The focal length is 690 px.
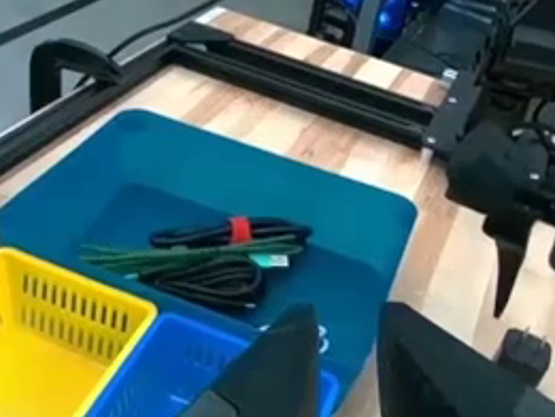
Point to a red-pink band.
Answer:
(239,228)

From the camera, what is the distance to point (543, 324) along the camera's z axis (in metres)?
0.54

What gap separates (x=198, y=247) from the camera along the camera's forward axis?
51.3cm

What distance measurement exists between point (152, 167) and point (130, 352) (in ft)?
0.79

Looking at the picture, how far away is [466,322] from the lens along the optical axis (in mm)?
532

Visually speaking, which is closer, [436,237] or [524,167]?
[524,167]

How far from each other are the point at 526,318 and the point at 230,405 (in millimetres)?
520

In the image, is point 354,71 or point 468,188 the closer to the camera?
point 468,188

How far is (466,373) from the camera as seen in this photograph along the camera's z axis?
0.08 m

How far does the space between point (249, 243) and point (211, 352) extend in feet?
0.40

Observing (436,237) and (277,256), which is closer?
(277,256)

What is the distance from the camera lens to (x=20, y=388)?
1.364 feet

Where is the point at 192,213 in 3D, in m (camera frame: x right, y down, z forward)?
(-0.071, 0.005, 0.580)

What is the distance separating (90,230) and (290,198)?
0.524 feet

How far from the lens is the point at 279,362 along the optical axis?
0.08m

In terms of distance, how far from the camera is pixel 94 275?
42.4 cm

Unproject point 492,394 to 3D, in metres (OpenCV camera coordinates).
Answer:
(0.023, 0.020, 0.073)

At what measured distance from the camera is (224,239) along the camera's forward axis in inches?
20.54
